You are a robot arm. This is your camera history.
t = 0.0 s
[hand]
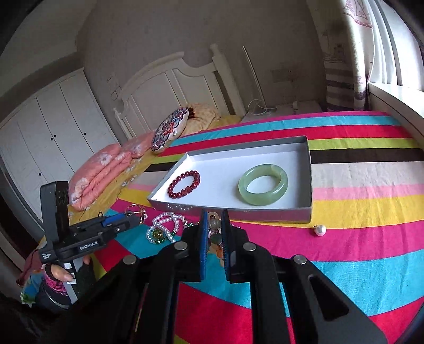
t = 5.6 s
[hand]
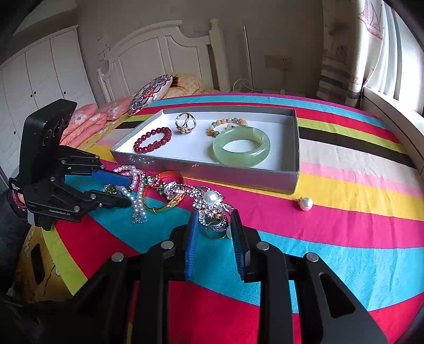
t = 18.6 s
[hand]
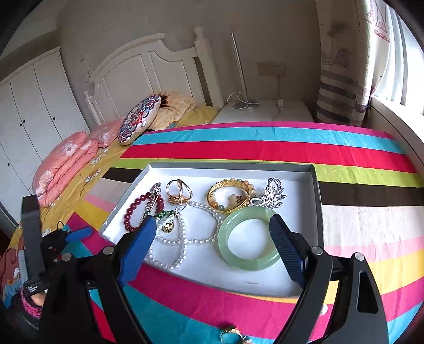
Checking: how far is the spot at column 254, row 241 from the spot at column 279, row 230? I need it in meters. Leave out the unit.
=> 0.090
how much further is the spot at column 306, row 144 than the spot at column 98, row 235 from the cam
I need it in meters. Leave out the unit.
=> 0.051
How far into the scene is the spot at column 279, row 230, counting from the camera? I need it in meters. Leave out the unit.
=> 0.095
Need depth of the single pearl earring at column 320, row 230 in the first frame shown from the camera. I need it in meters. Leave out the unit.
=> 0.148
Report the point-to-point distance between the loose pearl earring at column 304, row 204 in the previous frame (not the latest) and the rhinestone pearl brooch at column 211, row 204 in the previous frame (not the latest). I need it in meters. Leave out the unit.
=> 0.090
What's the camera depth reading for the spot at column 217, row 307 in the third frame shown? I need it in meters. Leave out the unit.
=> 0.128
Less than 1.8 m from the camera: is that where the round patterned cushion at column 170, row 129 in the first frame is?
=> Yes
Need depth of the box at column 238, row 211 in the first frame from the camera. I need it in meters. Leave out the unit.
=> 0.209
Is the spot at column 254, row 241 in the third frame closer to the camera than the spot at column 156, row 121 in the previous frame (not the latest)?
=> Yes
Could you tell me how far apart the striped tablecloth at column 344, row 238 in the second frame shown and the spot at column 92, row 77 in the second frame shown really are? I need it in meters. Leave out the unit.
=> 2.581
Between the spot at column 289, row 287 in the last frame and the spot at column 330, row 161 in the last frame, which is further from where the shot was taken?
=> spot at column 330, row 161 in the last frame
